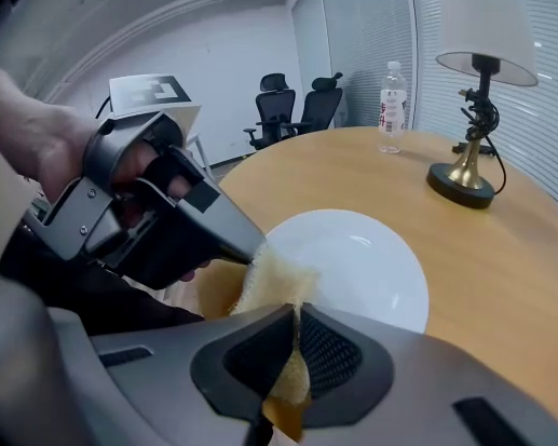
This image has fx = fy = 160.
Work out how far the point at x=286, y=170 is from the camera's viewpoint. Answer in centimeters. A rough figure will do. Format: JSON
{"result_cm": 37}
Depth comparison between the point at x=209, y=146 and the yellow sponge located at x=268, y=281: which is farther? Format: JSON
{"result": "point at x=209, y=146"}
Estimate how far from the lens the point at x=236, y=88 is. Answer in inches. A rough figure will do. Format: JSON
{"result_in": 90}
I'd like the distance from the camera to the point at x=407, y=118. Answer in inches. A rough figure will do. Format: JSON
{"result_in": 27}
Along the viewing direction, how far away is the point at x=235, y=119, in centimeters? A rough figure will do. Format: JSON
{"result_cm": 261}
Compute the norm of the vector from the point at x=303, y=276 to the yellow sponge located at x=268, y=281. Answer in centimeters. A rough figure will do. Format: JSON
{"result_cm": 3}
